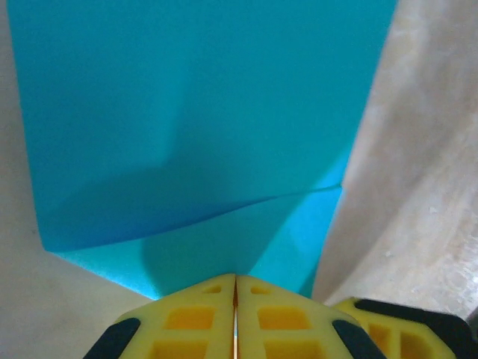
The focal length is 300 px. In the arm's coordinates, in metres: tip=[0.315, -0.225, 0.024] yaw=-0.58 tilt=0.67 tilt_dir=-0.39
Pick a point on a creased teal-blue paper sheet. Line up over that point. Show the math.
Creased teal-blue paper sheet: pixel (187, 112)
Going straight down, the gripper lands at: (226, 280)
Gap right in the picture ~ -0.012 m
Gap up in the picture ~ 0.055 m
Picture right, in the arm's axes = (cos(yaw), sin(yaw)) = (cos(-0.58), sin(-0.58)) = (0.836, -0.548)
Picture up, in the arm's axes = (-sin(yaw), cos(yaw)) = (0.548, 0.836)
Move = gap right * picture right + gap up * picture up = -0.012 * (0.836, -0.548) + 0.055 * (0.548, 0.836) = (0.020, 0.053) m
New position = tip + move = (0.315, -0.225) + (0.020, 0.053) = (0.335, -0.172) m
Distance to move = sqrt(0.020**2 + 0.053**2) = 0.057 m
Already lined up (within 0.02 m)? 0.057 >= 0.02, so no
